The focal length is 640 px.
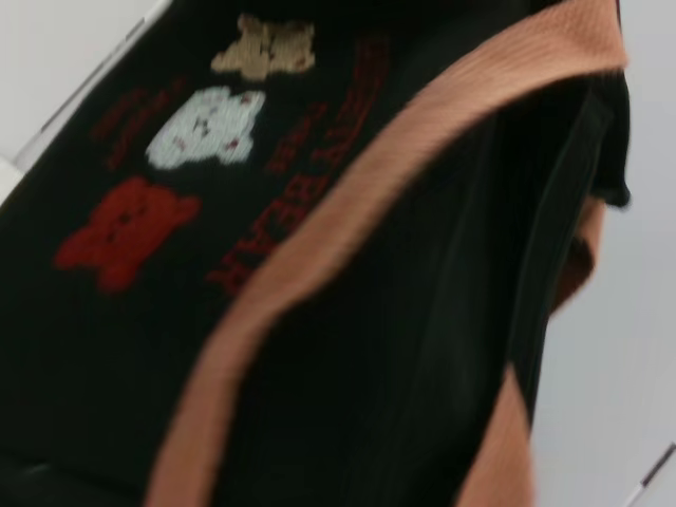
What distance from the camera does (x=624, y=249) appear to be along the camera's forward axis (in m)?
0.457

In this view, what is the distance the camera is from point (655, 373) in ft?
1.408

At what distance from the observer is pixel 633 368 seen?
0.433m

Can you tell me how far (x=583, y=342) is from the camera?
0.444m

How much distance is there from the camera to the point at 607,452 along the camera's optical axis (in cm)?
42.1

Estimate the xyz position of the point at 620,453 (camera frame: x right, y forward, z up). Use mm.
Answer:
(179, 419, -129)

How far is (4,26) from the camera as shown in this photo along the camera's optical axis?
0.546m

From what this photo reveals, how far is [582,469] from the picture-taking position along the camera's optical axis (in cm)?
42.1

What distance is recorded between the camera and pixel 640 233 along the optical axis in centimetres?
45.7

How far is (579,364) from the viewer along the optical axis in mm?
441
